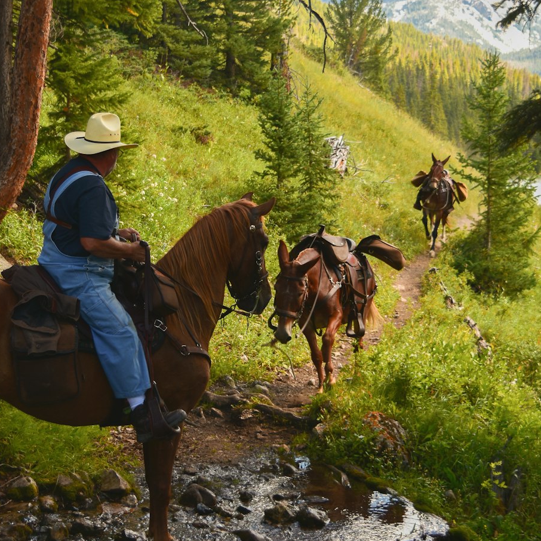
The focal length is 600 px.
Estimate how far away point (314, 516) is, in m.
6.008
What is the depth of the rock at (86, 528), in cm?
535.2
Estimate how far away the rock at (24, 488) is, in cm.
571.5
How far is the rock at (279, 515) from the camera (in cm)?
600.8
